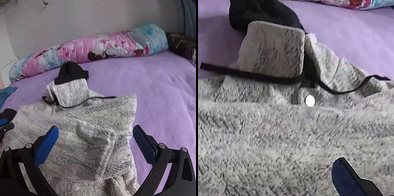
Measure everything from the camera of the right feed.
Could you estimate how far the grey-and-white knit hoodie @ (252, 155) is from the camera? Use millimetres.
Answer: 192 millimetres
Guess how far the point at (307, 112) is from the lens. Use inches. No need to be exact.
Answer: 9 inches
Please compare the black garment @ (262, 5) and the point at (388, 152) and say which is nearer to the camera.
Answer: the point at (388, 152)
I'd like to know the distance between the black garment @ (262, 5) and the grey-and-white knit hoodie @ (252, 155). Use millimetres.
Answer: 326 millimetres
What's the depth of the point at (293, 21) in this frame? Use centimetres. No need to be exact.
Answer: 39 centimetres
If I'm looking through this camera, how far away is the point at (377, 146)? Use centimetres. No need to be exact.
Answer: 24 centimetres
